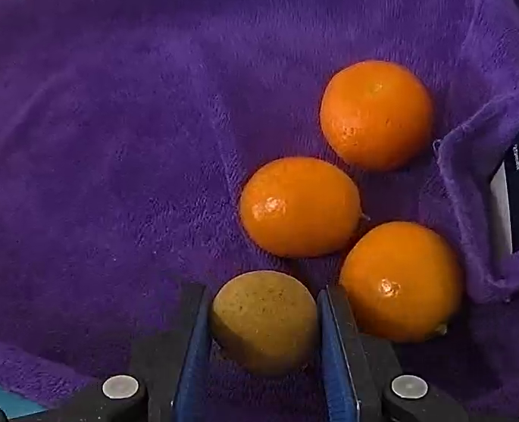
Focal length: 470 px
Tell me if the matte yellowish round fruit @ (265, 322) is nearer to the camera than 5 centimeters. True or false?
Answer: False
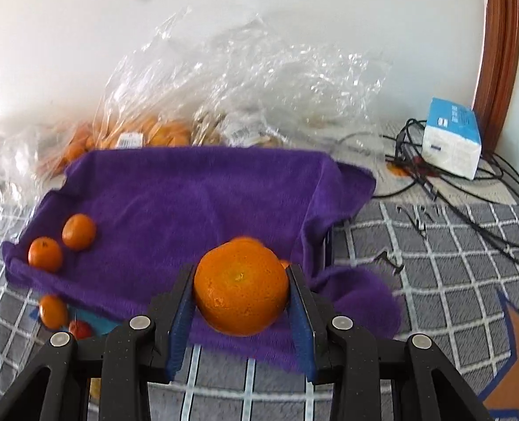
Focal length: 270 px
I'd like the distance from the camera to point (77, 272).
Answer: The camera is 23.0 centimeters from point (77, 272).
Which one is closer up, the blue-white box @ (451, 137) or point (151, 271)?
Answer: It looks like point (151, 271) is nearer.
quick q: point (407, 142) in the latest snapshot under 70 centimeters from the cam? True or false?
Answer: True
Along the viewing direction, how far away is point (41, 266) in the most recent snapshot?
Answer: Maybe 20.4 centimeters.
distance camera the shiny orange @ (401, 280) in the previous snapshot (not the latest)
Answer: Looks like 11.3 centimeters.
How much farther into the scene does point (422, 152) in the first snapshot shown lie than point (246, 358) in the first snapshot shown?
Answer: I'd say 4.8 centimeters.
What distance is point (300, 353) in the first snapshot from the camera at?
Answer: Roughly 10.7 centimeters from the viewpoint.
